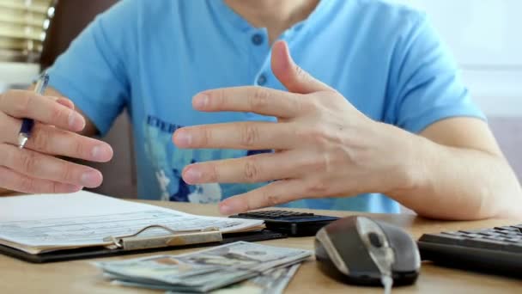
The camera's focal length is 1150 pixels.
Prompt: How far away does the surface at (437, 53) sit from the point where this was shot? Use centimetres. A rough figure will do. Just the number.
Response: 123

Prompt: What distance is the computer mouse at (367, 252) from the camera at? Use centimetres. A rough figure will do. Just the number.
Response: 70

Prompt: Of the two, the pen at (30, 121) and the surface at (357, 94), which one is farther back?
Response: surface at (357, 94)

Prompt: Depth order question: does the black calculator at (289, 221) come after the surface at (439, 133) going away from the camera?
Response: no

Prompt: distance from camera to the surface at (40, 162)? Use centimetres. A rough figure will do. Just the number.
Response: 92

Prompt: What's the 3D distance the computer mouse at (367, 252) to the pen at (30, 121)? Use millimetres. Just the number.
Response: 361

